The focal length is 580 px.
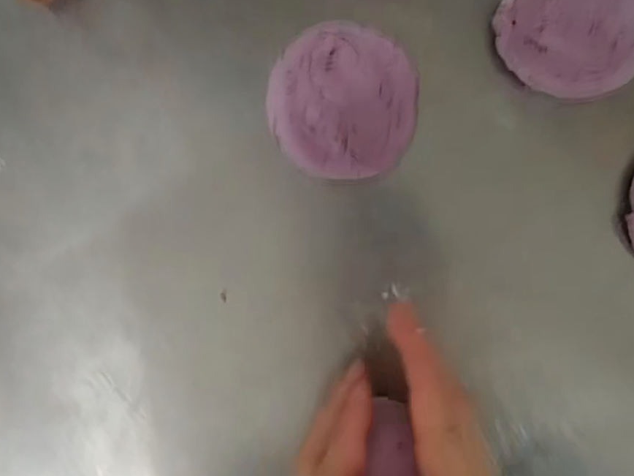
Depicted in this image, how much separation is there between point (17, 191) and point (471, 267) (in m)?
0.265

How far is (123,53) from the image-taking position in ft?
1.001

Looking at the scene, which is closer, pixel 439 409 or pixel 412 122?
pixel 439 409

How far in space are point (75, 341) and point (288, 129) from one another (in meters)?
0.161

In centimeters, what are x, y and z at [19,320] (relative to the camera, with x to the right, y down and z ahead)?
(-16.0, 4.4, 31.5)

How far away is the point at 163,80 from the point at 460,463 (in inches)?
9.18

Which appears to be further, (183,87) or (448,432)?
(183,87)

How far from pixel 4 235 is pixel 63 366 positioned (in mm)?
77

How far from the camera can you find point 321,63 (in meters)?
0.291

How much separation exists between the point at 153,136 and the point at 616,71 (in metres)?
0.234

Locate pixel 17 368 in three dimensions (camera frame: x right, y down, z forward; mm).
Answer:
(-162, 70, 315)

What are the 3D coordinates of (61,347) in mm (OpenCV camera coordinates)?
(-138, 59, 315)

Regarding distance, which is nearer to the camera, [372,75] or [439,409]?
[439,409]

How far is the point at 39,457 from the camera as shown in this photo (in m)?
0.316

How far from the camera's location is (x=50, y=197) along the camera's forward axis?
1.022 ft

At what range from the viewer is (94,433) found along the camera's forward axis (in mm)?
316

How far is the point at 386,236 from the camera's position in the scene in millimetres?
342

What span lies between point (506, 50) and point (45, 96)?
23.9cm

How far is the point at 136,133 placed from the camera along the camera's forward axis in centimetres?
30.9

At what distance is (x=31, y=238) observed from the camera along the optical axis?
313mm

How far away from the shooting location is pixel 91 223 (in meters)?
0.313
